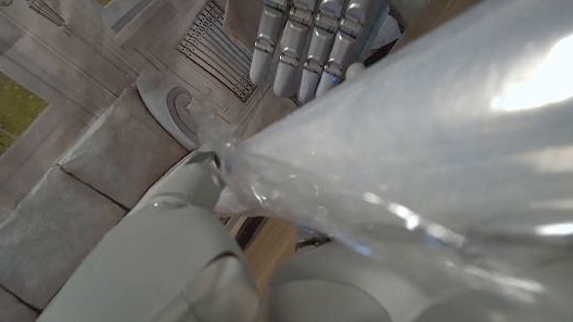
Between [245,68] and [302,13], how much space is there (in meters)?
0.433

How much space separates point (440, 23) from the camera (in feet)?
1.583

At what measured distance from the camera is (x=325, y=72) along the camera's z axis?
197mm

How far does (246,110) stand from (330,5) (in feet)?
1.373

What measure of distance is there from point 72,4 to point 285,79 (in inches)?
20.51

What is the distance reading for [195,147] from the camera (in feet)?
1.770

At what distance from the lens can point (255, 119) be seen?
58.5 cm

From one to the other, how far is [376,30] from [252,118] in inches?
17.16

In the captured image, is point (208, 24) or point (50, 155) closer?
point (50, 155)

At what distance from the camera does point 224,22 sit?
0.593 metres

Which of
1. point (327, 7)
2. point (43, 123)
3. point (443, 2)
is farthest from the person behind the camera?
point (443, 2)

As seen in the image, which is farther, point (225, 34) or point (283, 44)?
point (225, 34)

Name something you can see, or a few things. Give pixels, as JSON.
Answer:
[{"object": "roll", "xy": [471, 159]}]

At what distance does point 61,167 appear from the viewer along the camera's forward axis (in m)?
0.485

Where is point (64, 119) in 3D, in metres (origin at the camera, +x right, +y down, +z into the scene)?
(-0.410, -0.069, 0.486)

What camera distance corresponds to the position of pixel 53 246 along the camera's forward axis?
461 millimetres

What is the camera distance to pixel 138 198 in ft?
1.677

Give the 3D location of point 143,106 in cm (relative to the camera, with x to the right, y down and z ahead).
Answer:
(-29.6, -10.3, 53.6)
